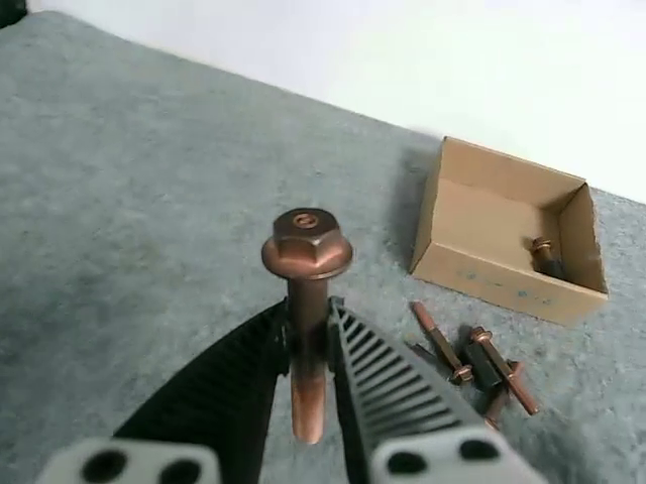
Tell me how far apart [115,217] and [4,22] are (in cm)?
35.4

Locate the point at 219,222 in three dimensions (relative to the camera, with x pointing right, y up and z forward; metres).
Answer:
(-0.093, 0.019, 0.412)

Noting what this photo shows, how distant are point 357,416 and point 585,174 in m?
0.552

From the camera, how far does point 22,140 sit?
43.8 cm

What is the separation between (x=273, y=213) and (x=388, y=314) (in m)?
0.143

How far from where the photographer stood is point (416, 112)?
541 mm

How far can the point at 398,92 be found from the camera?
528 mm

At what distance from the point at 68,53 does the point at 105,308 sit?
349mm

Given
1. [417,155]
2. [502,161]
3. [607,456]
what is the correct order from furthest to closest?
[417,155] → [502,161] → [607,456]

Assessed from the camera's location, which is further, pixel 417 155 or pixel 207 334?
pixel 417 155

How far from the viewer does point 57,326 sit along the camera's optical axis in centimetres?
33.2

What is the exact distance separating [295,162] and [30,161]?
0.812ft

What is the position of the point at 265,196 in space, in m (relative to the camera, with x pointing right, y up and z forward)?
(-0.055, 0.046, 0.440)

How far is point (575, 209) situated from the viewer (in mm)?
465

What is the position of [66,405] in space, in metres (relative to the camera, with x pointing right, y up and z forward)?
(-0.169, -0.107, 0.300)

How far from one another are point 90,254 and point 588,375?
417mm

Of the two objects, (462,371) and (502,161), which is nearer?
(462,371)

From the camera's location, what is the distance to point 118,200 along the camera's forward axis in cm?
41.1

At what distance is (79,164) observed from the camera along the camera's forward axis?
1.409 feet

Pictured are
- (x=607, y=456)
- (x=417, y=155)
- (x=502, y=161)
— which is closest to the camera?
(x=607, y=456)

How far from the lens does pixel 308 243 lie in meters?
0.111

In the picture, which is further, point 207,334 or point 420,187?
point 420,187

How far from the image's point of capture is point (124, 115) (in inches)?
18.85
